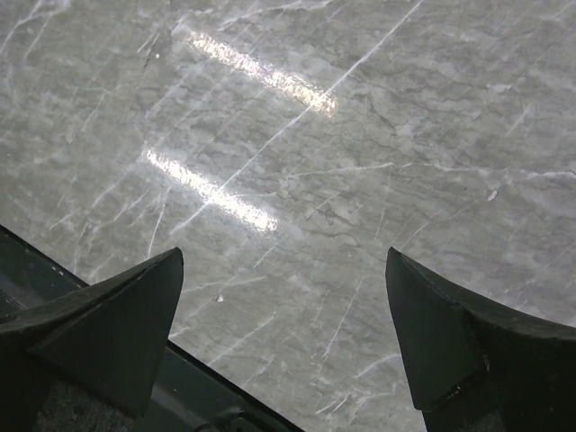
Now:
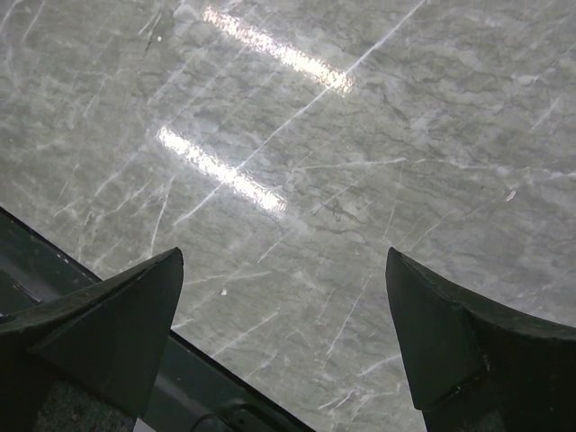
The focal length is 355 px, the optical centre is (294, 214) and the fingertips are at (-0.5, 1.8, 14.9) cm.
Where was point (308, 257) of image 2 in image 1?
[303, 260]
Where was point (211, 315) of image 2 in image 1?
[207, 322]
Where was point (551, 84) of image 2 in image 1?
[522, 91]
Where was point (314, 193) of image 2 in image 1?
[307, 198]
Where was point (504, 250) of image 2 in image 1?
[489, 247]
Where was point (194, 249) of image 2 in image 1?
[191, 257]
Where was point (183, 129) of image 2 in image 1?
[180, 140]
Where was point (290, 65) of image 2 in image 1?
[282, 78]
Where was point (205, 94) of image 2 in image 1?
[202, 107]
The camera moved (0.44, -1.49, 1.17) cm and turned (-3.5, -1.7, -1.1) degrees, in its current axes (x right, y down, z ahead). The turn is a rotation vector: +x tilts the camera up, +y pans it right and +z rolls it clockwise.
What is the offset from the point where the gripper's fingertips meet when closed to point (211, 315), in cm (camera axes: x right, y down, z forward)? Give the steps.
In image 1: (207, 322)
Lens distortion: small
Corrected for the turn = (207, 322) rotated by (3.5, 1.7, 1.1) degrees = (218, 297)
Disparity in y = 297 − 315 = -18 px
Pixels from centre = 297 − 214 = 83 px
Depth = (focal length × move down − pixels from centre × move ahead) / disparity = (355 × (-1.49) − 83 × 1.17) / (-18) = (-528.95 − 97.11) / (-18) = -626.06 / (-18) = 34.8 cm
Right of the camera ≈ -8.3 cm
Down from the camera ≈ 10.0 cm
Offset = (right, down, depth) − fingertips = (-8.3, 10.0, 34.8) − (-0.5, 1.8, 14.9) = (-7.8, 8.2, 19.9) cm
Would closing now pinch that exact spot? no
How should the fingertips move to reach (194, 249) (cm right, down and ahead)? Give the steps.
In image 1: (191, 257)
Lens distortion: small
Corrected for the turn = (191, 257) rotated by (3.5, 1.7, 1.1) degrees = (202, 233)
Disparity in y = 233 − 249 = -16 px
Pixels from centre = 233 − 214 = 19 px
Depth = (focal length × move down − pixels from centre × move ahead) / disparity = (355 × (-1.49) − 19 × 1.17) / (-16) = (-528.95 − 22.23) / (-16) = -551.18 / (-16) = 34.4 cm
Right of the camera = (x − centre x) × depth / focal length = (194 − 294) × 34.4 / 355 = -9.7 cm
Down from the camera = (y − centre y) × depth / focal length = (249 − 214) × 34.4 / 355 = 3.4 cm
Offset = (right, down, depth) − fingertips = (-9.7, 3.4, 34.4) − (-0.5, 1.8, 14.9) = (-9.2, 1.6, 19.5) cm
Would closing now pinch that exact spot? no
